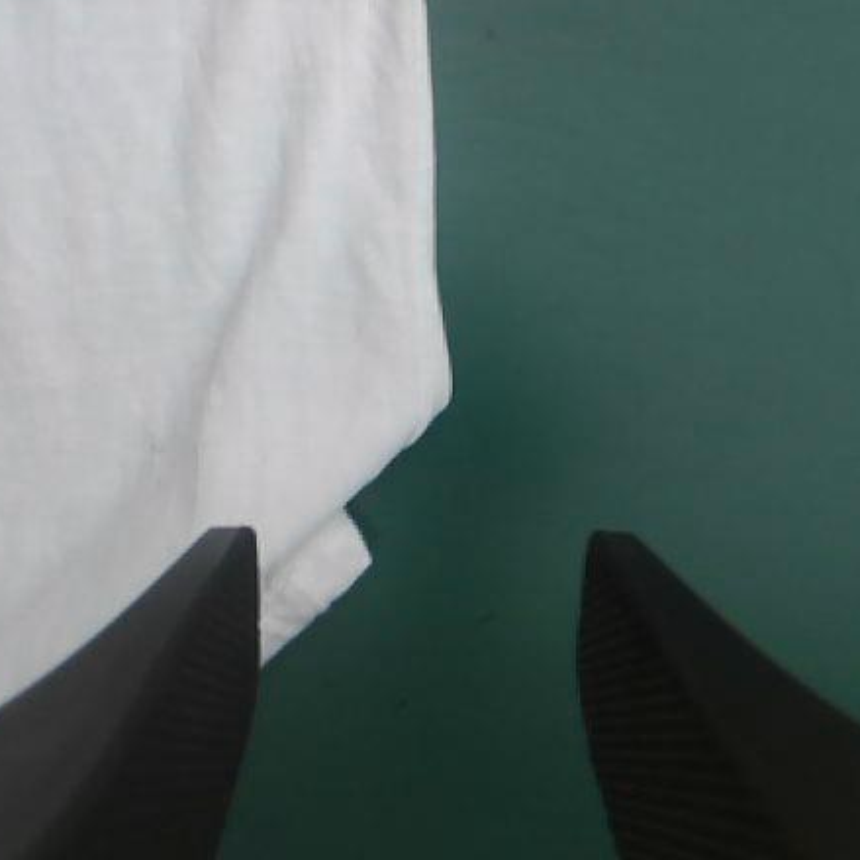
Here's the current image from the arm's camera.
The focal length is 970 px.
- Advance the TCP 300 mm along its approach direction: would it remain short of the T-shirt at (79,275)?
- no
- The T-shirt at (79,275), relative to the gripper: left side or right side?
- left
